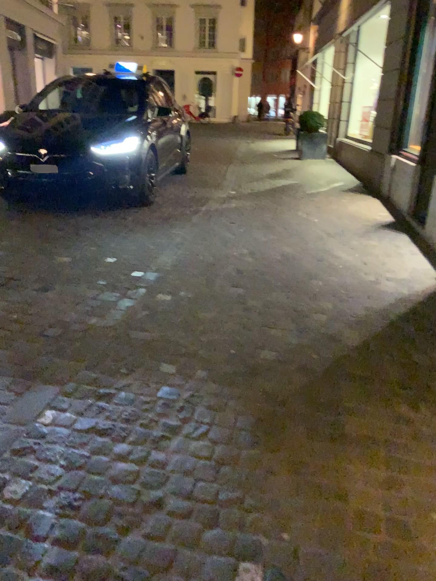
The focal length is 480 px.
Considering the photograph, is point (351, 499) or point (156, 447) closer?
point (351, 499)

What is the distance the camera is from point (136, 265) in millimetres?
4066

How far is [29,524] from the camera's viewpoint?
5.32ft

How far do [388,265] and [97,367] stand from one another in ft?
9.28

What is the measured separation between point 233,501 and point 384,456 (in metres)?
0.67

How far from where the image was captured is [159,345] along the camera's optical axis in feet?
9.24

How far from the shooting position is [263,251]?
15.1 feet

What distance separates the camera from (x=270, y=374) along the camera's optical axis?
257cm

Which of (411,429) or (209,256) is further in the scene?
(209,256)

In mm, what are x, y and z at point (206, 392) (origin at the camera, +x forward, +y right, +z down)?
(2391, -52, 539)

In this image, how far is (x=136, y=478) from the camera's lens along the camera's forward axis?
1833mm

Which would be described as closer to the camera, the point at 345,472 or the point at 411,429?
the point at 345,472

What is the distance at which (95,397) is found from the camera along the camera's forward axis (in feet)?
7.57

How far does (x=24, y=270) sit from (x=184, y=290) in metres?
1.33

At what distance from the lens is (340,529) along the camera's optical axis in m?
1.63

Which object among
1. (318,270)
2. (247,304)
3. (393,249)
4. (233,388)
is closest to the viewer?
(233,388)

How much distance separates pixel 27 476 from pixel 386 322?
234cm

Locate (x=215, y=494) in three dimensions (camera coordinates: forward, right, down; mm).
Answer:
(1776, -5, 778)

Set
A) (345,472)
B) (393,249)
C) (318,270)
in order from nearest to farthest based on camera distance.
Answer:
(345,472) → (318,270) → (393,249)

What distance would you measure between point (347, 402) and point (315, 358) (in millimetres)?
436

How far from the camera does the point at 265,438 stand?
2.08 m

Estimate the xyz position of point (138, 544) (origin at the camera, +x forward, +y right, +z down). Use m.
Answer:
(1.57, -0.26, 0.85)

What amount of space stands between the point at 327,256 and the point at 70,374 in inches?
109
